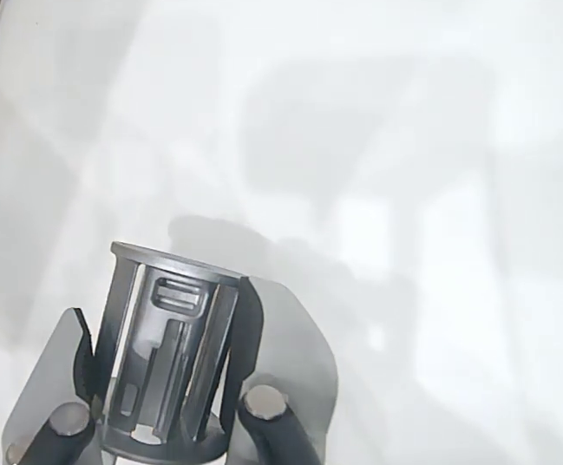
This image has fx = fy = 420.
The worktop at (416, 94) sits 15.3 cm from the camera.
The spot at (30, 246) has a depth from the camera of 19.3 cm.
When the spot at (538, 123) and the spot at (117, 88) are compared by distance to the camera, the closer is the spot at (538, 123).
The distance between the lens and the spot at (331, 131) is 15.9 cm.
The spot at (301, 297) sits 16.1 cm from the camera.
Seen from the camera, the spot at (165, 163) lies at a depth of 17.5 cm.
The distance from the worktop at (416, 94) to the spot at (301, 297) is 7.7 cm.
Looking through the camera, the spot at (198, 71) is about 17.1 cm away.
